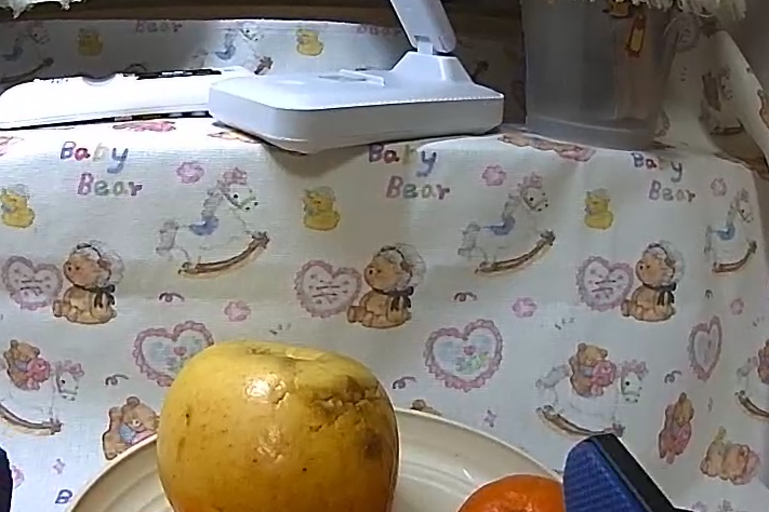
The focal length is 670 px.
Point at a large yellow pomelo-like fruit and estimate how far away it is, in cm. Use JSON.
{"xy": [275, 441], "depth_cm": 19.8}
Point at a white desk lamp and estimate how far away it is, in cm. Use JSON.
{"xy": [425, 94], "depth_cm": 29.1}
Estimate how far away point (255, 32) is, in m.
0.367
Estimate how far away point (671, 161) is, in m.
0.289
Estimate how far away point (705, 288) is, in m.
0.283
